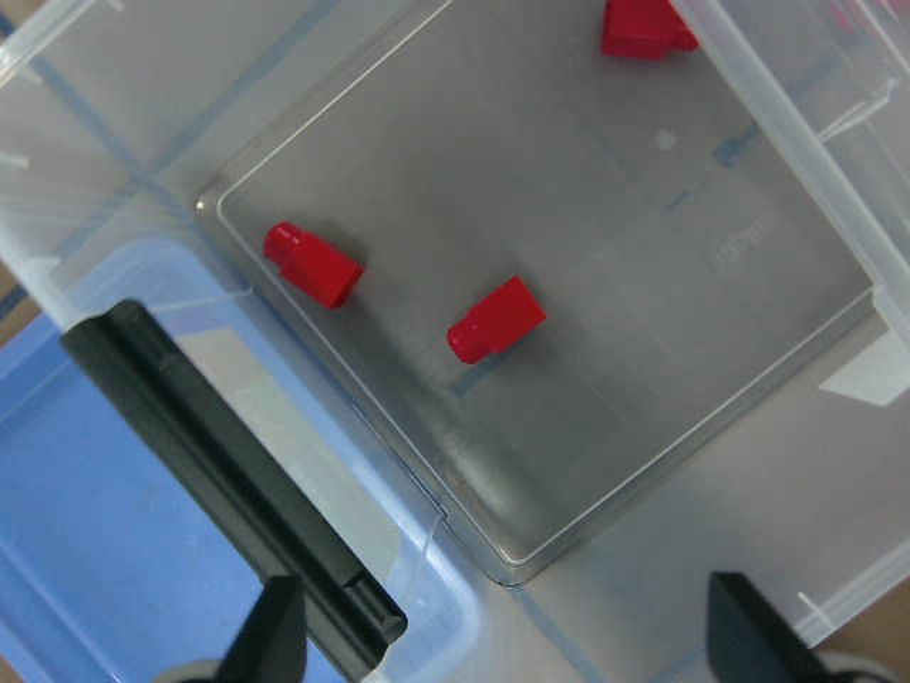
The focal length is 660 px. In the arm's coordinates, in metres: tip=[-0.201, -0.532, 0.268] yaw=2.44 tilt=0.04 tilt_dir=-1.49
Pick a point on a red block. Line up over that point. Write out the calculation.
Red block: pixel (314, 266)
Going straight down, the gripper lands at: (490, 400)
Offset right in the image ≈ -0.103 m
Offset up in the image ≈ 0.087 m
Image right, in the arm's axes = (cos(yaw), sin(yaw)) = (cos(2.44), sin(2.44)) = (-0.764, 0.645)
Image up, in the arm's axes = (-sin(yaw), cos(yaw)) = (-0.645, -0.764)
Move = offset right · image right + offset up · image up = -0.103 · (-0.764, 0.645) + 0.087 · (-0.645, -0.764) = (0.023, -0.133) m
Goal = tip + move = (-0.201, -0.532) + (0.023, -0.133) = (-0.178, -0.665) m
Distance to move = √(0.023² + (-0.133)²) = 0.135 m
Lined up to begin with (within 0.02 m)? 0.135 ≥ 0.02, so no
